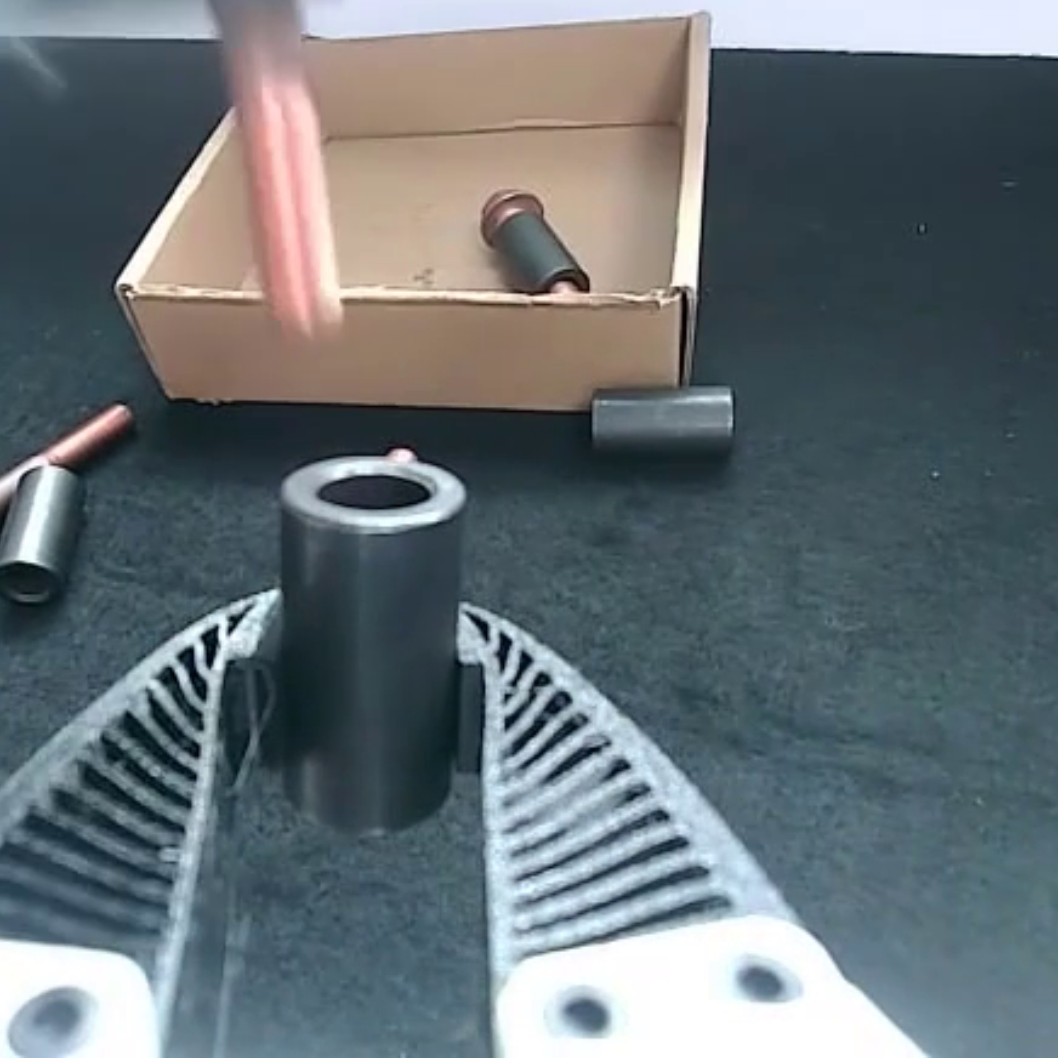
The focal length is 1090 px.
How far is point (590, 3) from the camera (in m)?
0.445
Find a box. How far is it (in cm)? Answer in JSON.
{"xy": [399, 350], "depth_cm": 29.0}
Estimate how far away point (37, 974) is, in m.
0.073
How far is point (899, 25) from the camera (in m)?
0.410
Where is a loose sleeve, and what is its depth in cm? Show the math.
Location: (668, 418)
Edges: (590, 421), (734, 421)
Size in the image = 734 - 590 = 144 px
Physical size ≈ 3.5 cm
Distance from the camera = focal length × physical size / size in the image = 1090 × 3.5 / 144 = 26.5 cm
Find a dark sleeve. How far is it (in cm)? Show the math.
Location: (374, 634)
Edges: (369, 833), (374, 457)
Size in the image = √((374 - 369)² + (833 - 457)²) = 376 px
Physical size ≈ 4.3 cm
Distance from the camera = focal length × physical size / size in the image = 1090 × 4.3 / 376 = 12.5 cm
